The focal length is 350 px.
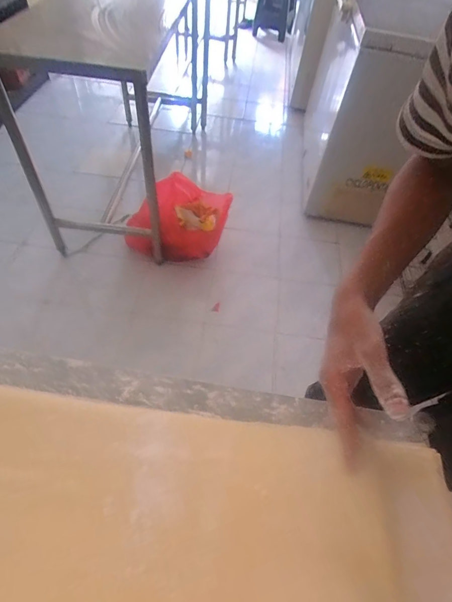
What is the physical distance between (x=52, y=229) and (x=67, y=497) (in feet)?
4.643

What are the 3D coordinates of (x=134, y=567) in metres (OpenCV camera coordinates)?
(-0.081, 0.239, 0.312)

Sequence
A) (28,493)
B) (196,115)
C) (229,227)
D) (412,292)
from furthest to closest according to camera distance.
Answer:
(196,115) → (229,227) → (412,292) → (28,493)

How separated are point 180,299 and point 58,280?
0.561 metres

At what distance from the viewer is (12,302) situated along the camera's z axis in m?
1.445

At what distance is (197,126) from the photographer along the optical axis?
7.622 ft

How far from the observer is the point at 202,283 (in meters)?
1.533

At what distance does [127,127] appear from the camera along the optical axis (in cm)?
231.2

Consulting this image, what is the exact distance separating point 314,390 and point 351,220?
1117mm

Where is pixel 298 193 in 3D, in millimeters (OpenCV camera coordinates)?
(423, -627, 2014)

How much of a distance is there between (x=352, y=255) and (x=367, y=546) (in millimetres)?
1570

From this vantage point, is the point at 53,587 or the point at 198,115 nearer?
the point at 53,587

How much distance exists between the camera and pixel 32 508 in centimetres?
33.0

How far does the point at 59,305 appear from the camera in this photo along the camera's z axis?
149.3 cm

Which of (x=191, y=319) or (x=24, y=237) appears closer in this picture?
(x=191, y=319)

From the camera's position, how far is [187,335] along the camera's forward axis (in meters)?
1.414

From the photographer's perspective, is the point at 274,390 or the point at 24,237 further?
the point at 24,237

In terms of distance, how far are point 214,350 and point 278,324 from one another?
0.296 m

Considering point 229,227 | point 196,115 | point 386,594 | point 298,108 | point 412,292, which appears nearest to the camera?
point 386,594

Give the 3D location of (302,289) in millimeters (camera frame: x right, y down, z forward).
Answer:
(363, -54, 1627)

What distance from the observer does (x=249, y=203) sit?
1815mm

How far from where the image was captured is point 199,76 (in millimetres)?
2311

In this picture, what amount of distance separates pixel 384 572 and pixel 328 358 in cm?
19.0
